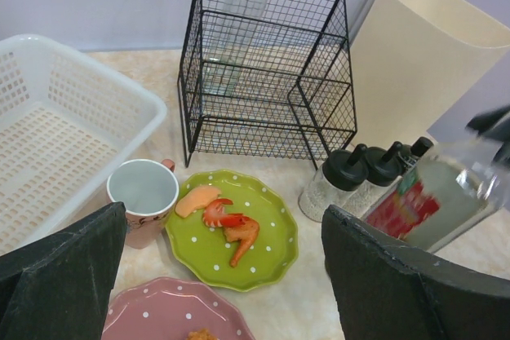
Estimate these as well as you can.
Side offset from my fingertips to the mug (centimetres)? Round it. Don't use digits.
Left by ten centimetres.
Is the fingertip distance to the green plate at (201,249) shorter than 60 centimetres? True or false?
True.
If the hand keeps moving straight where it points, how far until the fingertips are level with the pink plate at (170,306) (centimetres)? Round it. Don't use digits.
Six centimetres.
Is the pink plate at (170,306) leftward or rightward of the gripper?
Left.
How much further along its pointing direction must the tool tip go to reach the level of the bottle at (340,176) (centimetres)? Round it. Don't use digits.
Twenty-three centimetres.
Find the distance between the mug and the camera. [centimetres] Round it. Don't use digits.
Forty-five centimetres.
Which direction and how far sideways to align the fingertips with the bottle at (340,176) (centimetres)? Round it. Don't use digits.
Right by seventeen centimetres.
